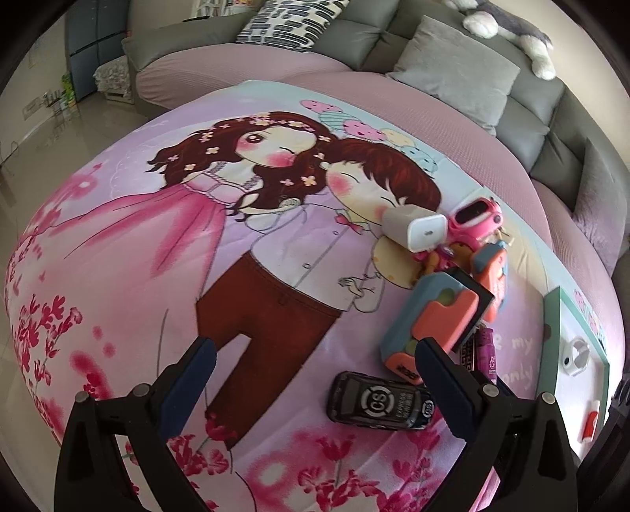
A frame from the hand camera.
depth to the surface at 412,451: 12.1cm
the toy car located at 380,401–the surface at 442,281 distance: 7.8cm
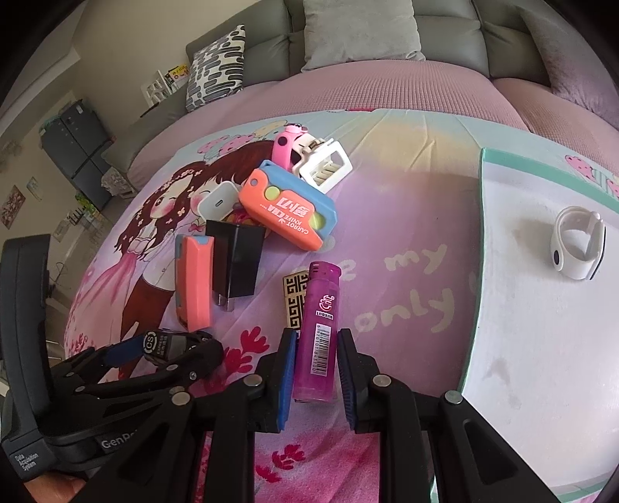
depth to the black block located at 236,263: 15.1cm
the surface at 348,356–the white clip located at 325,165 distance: 16.4cm
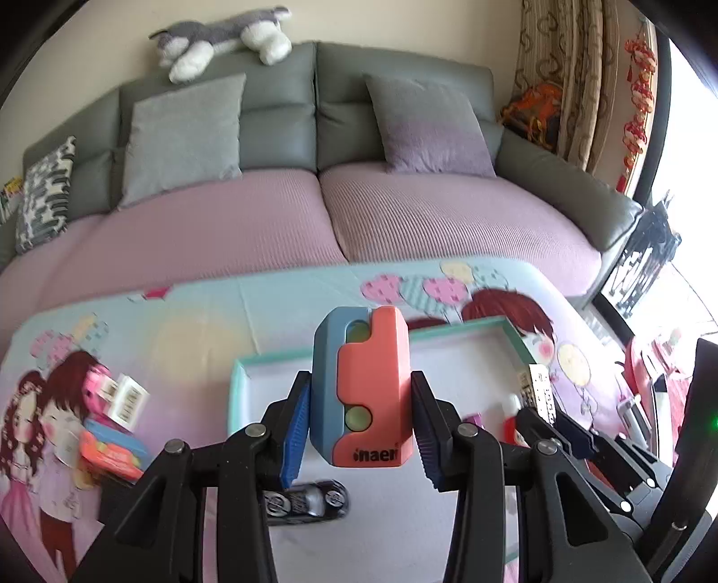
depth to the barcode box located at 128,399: 19.6cm
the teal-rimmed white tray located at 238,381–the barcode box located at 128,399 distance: 13.2cm
